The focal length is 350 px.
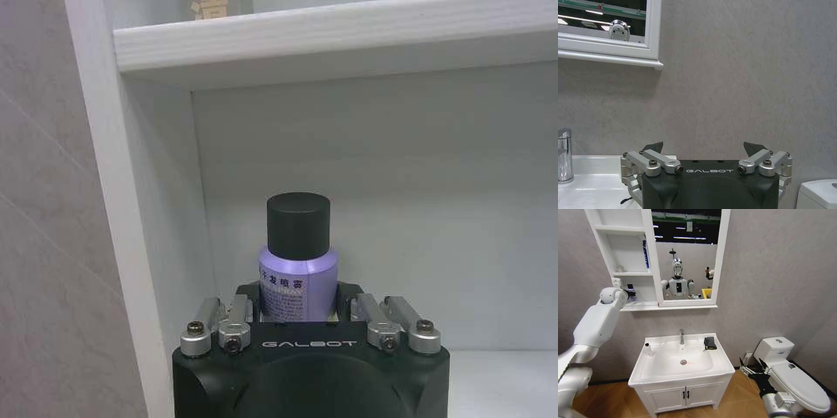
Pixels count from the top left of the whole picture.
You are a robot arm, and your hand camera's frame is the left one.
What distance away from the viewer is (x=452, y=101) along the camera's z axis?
0.23 metres

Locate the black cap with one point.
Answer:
[298, 255]

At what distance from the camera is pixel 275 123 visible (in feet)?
0.80

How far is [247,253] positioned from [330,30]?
6.84 inches

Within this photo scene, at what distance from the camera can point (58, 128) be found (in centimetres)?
27.0

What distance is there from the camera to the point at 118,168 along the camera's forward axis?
16.8cm

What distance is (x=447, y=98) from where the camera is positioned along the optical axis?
0.23 metres

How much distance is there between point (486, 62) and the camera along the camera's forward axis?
20.7 cm

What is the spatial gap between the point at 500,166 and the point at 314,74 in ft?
0.47

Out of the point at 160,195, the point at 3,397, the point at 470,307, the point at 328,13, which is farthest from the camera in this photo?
the point at 3,397

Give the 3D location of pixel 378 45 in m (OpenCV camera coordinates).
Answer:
(0.040, -0.070, 0.142)

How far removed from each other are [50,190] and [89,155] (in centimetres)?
4.9

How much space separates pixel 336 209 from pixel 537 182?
139 millimetres

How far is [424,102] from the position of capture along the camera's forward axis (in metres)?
0.23

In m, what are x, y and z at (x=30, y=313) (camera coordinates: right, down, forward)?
(-0.233, 0.092, 0.315)

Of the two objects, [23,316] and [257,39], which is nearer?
[257,39]

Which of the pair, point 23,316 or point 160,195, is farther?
point 23,316

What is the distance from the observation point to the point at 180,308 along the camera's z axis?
0.703ft
